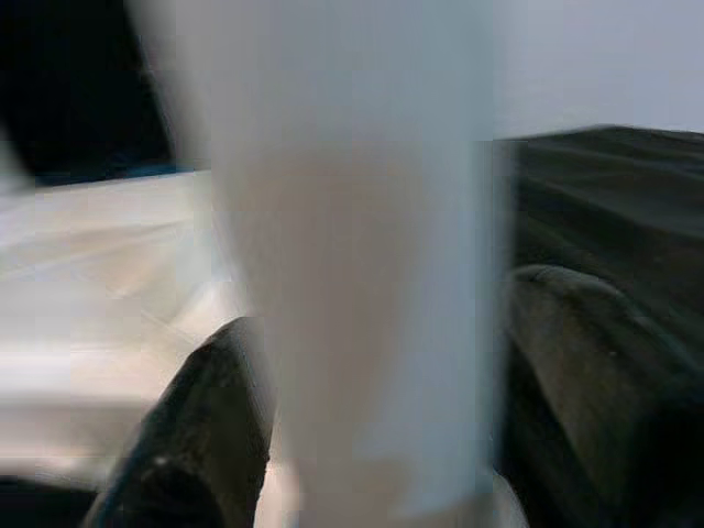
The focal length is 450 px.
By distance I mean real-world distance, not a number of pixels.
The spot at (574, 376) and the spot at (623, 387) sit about 8 millimeters from each other.
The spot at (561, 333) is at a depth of 72 millimeters.
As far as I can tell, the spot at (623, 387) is 62 millimeters from the camera.
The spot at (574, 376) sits 69 millimeters from the camera.
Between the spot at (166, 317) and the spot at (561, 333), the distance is 279 millimeters.
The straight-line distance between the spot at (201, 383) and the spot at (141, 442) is 11 millimeters.
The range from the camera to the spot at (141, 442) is 60 millimeters.
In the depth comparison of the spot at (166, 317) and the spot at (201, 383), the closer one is the spot at (201, 383).
